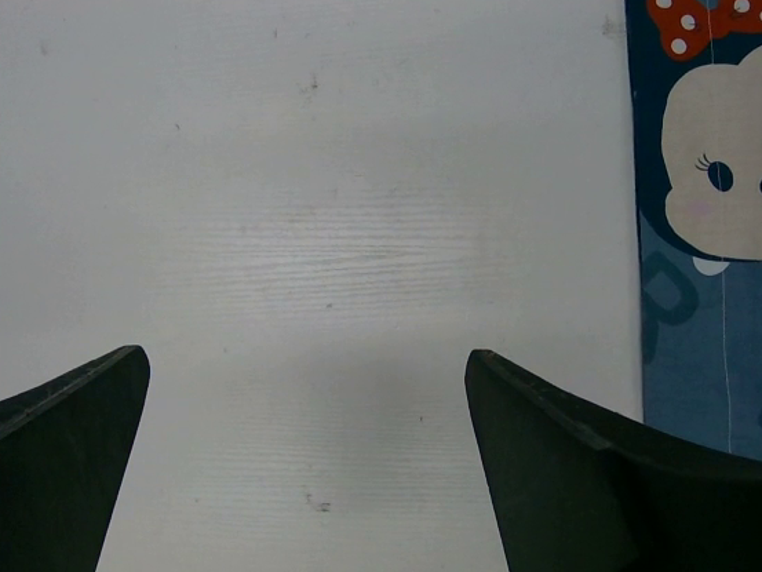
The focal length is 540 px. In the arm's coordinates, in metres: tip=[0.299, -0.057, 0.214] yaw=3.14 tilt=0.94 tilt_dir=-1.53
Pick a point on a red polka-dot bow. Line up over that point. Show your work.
Red polka-dot bow: at (688, 26)
Spot straight below the gripper: (338, 341)
Error right in the picture ≈ 0.218 m
Error up in the picture ≈ 0.194 m
Picture right, in the arm's axes = (cos(yaw), sin(yaw)) = (cos(3.14), sin(3.14)) = (-1.000, 0.002)
Picture up, in the arm's axes = (-sin(yaw), cos(yaw)) = (-0.002, -1.000)
Move = error right × picture right + error up × picture up = 0.218 × (-1.000, 0.002) + 0.194 × (-0.002, -1.000) = (-0.218, -0.194) m
Goal = tip + move = (0.299, -0.057) + (-0.218, -0.194) = (0.081, -0.251) m
Distance to move = √((-0.218)² + (-0.194)²) = 0.292 m
Already lined up (within 0.02 m)? 0.292 ≥ 0.02, so no
